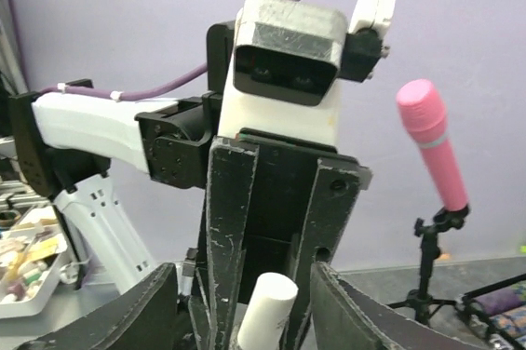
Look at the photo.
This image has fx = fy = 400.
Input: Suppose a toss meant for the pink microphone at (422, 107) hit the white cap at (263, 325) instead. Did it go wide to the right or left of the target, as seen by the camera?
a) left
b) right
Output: a) left
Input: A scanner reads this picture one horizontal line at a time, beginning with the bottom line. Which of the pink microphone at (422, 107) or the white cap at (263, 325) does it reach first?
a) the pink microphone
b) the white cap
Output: b) the white cap
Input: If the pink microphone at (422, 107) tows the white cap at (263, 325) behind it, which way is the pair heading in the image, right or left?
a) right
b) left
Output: a) right
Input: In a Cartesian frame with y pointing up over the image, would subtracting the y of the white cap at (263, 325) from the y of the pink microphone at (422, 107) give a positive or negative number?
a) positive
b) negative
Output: a) positive
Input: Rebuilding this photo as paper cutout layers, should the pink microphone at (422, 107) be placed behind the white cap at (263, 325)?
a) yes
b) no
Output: a) yes
